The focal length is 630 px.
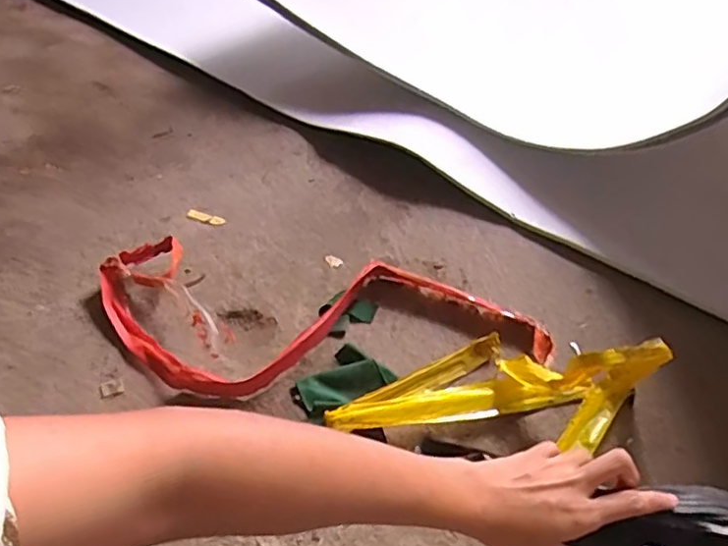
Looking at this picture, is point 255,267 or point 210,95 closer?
point 255,267

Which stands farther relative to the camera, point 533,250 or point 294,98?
point 294,98

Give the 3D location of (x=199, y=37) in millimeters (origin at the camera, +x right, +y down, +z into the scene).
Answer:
(-573, -822, 2198)

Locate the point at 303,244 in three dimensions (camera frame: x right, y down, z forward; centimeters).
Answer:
(-9.0, -4.3, 92.6)

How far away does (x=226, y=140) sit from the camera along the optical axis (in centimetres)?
108.7

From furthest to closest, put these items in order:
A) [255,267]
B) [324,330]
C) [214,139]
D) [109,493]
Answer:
[214,139] > [255,267] > [324,330] > [109,493]

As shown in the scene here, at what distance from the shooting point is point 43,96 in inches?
46.59

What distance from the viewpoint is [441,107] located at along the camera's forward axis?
3.588 feet

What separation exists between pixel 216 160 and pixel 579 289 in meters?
0.609

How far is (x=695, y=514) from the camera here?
0.452 m

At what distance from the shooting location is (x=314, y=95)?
1.105 m

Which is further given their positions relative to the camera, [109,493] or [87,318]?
[87,318]

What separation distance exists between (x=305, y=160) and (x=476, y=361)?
47.3cm

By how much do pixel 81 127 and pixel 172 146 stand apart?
0.627 feet

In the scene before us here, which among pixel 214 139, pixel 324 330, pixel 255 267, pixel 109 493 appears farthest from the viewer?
pixel 214 139

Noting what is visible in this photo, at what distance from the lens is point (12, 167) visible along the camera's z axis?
1045 millimetres

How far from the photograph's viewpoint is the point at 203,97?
1.191 m

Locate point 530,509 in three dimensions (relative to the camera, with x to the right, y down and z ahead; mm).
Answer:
(107, 152, 408)

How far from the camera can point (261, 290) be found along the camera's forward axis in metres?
0.873

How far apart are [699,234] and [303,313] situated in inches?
22.47

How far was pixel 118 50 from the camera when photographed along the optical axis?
1.292m

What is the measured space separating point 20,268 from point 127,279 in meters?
0.163

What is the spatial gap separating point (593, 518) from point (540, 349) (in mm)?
364
